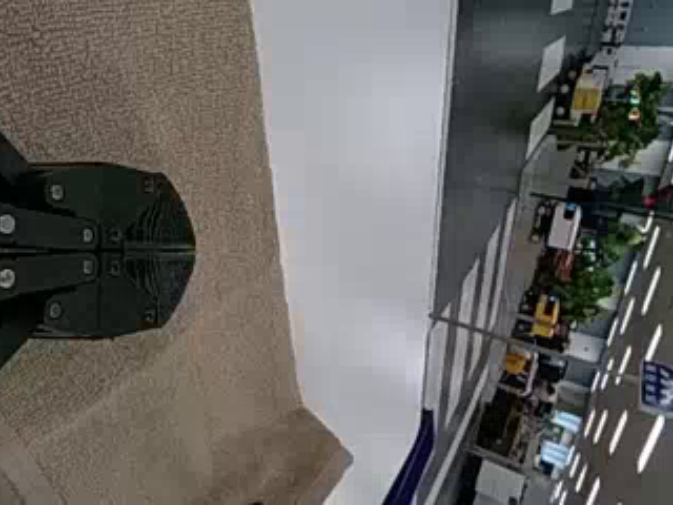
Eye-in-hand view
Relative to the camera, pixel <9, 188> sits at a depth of 13.4cm.
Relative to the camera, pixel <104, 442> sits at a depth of 23.4cm.
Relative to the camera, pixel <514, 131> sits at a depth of 500.4cm.
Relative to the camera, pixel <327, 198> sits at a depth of 36.9cm.
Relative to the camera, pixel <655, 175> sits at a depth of 917.2cm.
